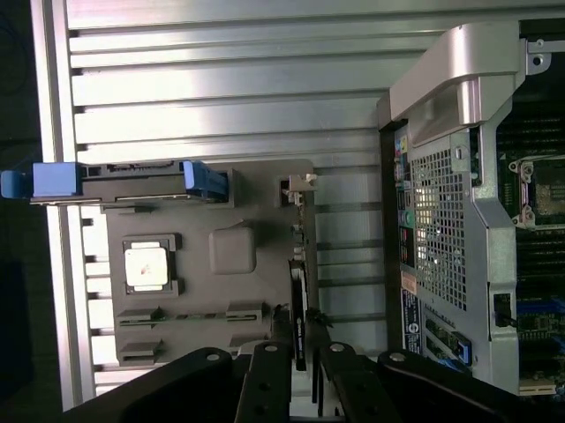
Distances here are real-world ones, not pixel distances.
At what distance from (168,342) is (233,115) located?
25.1cm

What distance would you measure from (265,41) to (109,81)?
17.1 centimetres

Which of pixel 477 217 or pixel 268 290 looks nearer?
pixel 477 217

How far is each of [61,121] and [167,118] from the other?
114 millimetres

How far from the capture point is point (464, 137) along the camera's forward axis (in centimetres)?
21.3

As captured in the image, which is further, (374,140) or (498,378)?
(374,140)

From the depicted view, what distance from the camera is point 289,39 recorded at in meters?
0.36

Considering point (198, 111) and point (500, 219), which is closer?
point (500, 219)

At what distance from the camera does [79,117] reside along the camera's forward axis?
0.37m

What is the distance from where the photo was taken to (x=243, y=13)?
14.30 inches

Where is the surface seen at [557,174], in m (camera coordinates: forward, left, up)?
(0.348, -0.279, 0.042)

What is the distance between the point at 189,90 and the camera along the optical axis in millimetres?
366

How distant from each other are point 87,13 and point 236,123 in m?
0.20

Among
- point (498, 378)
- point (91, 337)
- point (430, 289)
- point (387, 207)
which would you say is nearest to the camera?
point (498, 378)

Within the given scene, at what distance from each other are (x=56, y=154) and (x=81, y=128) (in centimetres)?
3.9

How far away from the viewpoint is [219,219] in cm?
36.3

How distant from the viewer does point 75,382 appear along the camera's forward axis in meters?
0.38

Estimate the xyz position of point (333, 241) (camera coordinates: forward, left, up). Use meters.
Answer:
(0.372, -0.055, -0.028)

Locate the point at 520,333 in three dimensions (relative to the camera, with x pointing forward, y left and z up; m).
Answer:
(0.356, -0.247, -0.122)

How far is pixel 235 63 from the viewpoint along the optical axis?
365 millimetres

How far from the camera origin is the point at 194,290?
0.37 meters

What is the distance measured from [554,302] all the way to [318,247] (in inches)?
9.77

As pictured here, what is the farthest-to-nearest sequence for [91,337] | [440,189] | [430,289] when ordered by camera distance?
[91,337], [430,289], [440,189]
